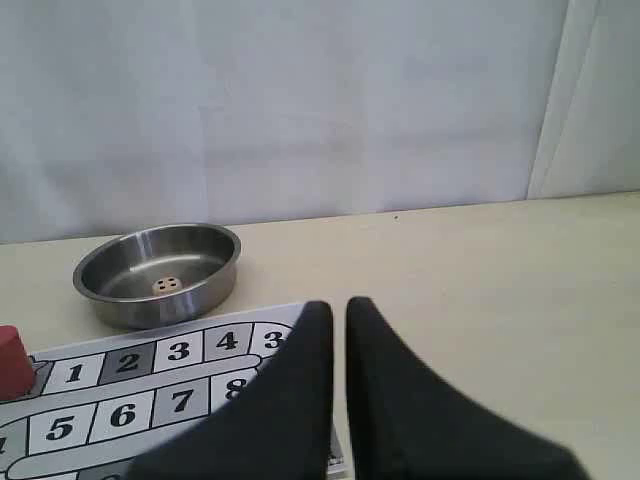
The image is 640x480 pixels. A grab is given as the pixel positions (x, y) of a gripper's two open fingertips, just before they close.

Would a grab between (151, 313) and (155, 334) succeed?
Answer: Yes

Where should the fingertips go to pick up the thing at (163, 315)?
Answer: [[70, 303], [108, 293]]

